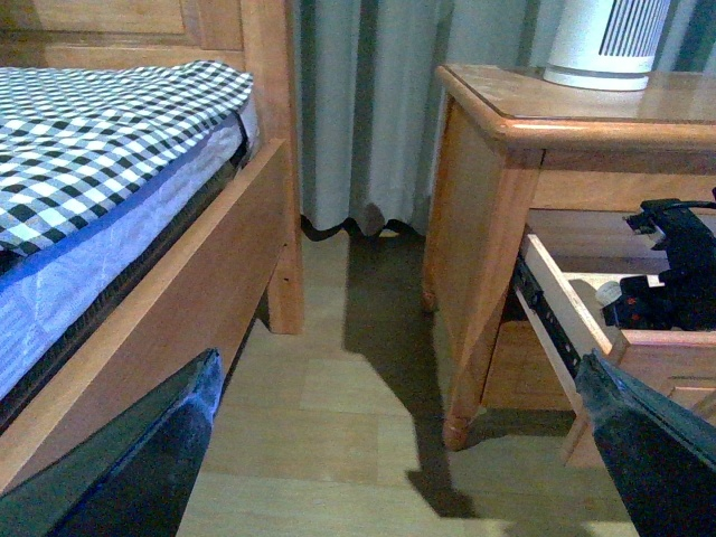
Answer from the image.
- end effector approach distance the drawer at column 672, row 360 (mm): 141
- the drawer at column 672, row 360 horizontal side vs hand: right
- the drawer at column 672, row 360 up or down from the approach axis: down
